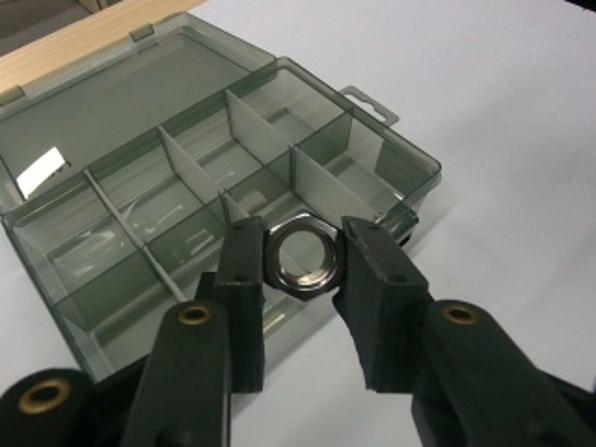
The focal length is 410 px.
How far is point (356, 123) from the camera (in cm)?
24.3
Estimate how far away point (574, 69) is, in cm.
30.8
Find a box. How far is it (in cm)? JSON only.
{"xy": [218, 127], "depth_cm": 27.8}
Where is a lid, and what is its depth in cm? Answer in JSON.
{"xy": [60, 120], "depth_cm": 28.9}
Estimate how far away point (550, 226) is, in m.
0.237
